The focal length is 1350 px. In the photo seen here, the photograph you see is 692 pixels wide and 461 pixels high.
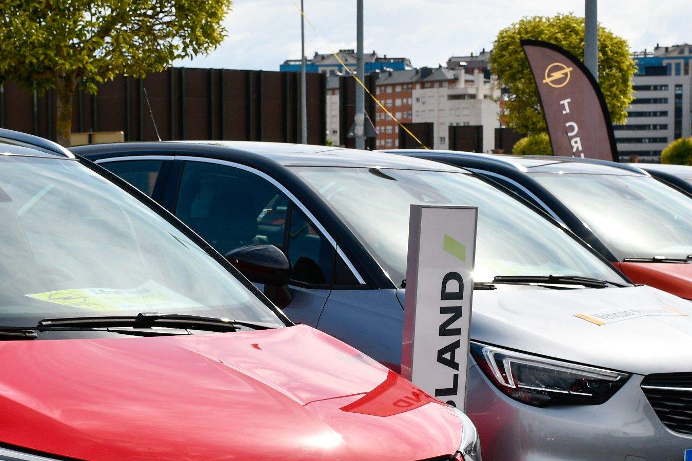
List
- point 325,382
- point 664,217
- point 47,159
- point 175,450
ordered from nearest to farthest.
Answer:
point 175,450 → point 325,382 → point 47,159 → point 664,217

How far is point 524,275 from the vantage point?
6.14 metres

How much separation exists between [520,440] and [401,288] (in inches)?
37.0

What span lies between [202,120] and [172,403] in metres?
67.5

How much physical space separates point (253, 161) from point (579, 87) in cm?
1072

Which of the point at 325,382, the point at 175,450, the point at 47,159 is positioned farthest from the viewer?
the point at 47,159

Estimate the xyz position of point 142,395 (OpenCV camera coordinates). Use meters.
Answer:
(-0.46, 0.38, 3.06)

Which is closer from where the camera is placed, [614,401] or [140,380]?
[140,380]

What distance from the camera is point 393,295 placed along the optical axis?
18.2ft

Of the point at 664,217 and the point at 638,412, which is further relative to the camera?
the point at 664,217

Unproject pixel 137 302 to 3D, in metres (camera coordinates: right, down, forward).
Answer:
(-0.59, 0.20, 3.79)

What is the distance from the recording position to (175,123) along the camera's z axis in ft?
225

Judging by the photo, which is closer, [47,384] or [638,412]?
[47,384]

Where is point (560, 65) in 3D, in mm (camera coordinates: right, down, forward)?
(2591, -1979, 16477)

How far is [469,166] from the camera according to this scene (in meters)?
8.66

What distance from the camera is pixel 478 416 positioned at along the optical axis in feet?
16.7

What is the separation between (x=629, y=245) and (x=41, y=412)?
5.70 m

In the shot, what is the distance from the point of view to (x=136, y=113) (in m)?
66.8

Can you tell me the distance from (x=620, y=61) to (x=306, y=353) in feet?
188

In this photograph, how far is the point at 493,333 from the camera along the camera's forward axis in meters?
5.27

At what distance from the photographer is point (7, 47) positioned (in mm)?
34076

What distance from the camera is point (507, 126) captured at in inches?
2490

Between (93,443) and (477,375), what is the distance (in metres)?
2.58
